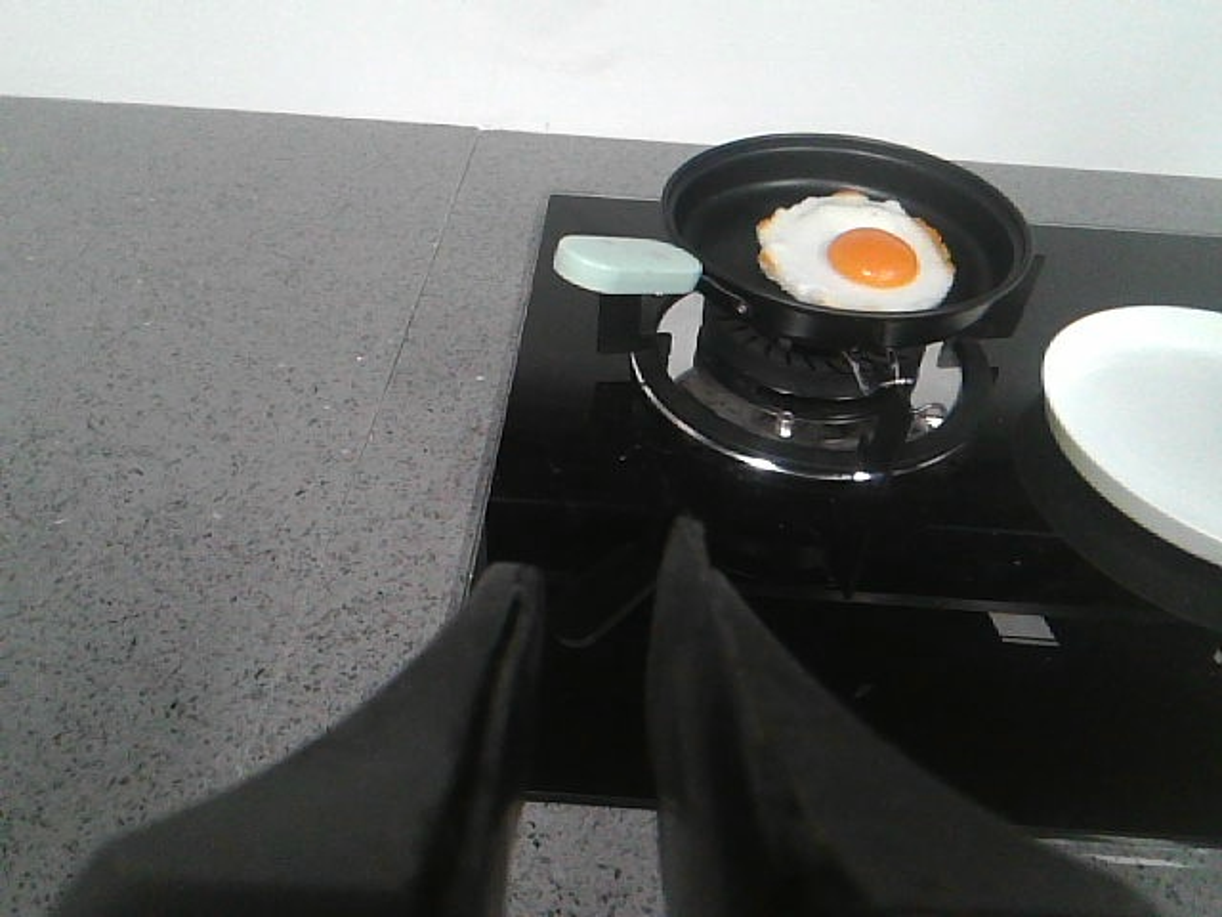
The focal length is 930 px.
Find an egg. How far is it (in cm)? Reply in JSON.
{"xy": [842, 249], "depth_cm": 42.5}
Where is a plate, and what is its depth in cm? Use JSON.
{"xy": [1135, 371], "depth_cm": 47.7}
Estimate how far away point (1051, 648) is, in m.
0.35
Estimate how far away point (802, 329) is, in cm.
37.7
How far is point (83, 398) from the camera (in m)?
0.44
